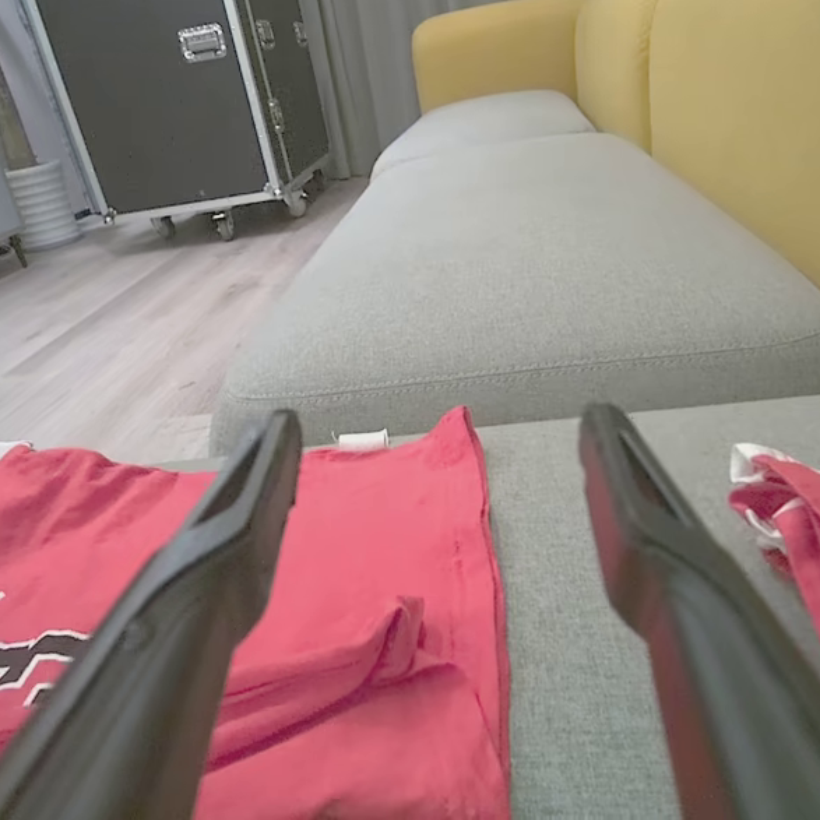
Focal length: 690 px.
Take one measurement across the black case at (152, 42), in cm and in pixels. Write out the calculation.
True size ≈ 105.3 cm
Endpoints: (46, 70), (299, 5)
Apparent size = sqrt((299 - 46)^2 + (70 - 5)^2) = 261 px
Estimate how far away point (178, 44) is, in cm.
236.2
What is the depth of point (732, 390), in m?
0.527
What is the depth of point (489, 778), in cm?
19.2
